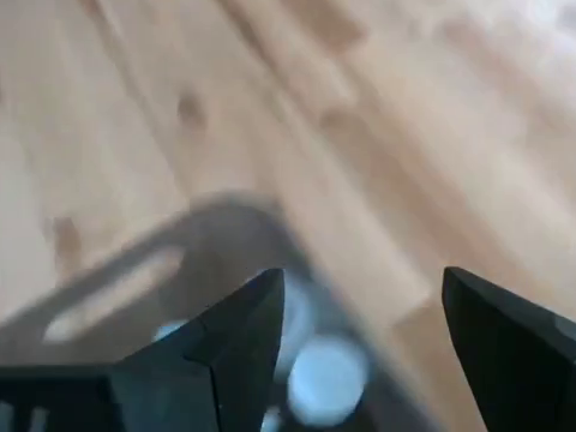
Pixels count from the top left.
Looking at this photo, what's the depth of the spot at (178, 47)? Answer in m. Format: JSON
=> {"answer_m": 0.326}
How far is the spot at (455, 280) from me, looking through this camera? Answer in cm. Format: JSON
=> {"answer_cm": 9.2}
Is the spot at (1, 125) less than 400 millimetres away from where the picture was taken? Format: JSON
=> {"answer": true}
